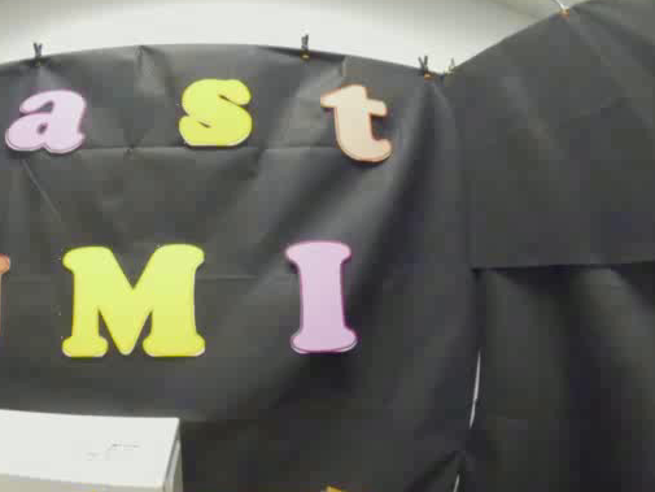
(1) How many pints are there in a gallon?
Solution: There are eight pints in a gallon.
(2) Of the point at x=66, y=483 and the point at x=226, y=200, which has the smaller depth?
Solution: point at x=66, y=483
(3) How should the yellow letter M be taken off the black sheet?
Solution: Peel it slowly from an edge so that neither the letter nor the sheet gets torn.
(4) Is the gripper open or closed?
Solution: I can't tell, because no part of the gripper is visible in the photo.
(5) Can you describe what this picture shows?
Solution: Colourful cut-out letters are stuck on a black sheet hung up with clips, with part of a white box-shaped object at the lower left.
